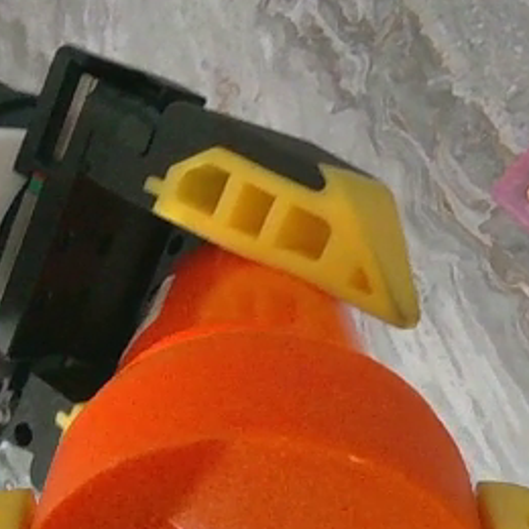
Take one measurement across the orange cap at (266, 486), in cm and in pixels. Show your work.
Actual size ≈ 4.3 cm
Edges: (47, 486), (468, 486)
Size in the image = 468 - 47 = 421 px
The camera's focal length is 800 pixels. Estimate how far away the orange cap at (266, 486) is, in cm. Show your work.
Depth = focal length * actual size / size in the image = 800 * 4.3 / 421 = 8.2 cm
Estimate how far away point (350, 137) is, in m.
0.437
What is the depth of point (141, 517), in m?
0.078
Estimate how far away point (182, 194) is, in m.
0.176
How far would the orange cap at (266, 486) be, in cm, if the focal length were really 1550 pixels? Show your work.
Depth = focal length * actual size / size in the image = 1550 * 4.3 / 421 = 15.8 cm
